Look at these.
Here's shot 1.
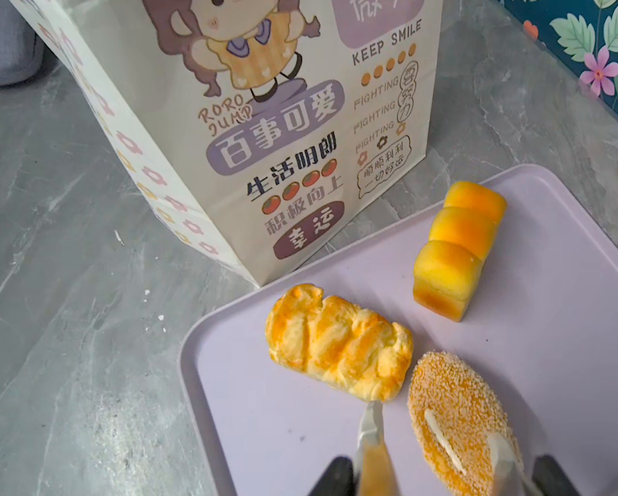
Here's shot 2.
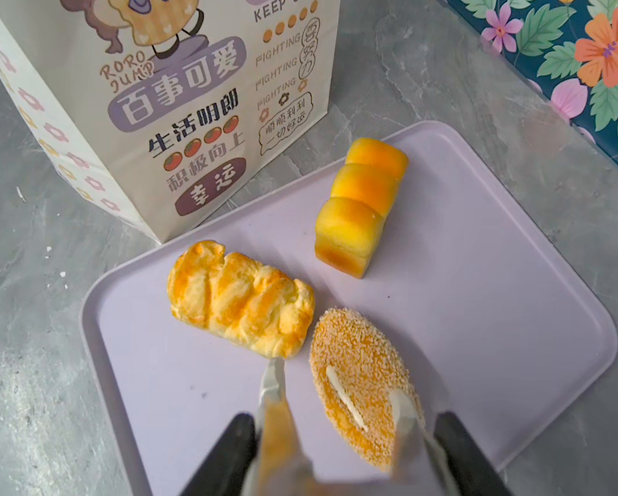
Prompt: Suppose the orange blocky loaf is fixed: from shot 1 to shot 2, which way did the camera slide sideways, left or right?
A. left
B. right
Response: B. right

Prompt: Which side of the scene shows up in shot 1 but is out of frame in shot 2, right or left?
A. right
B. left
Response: B. left

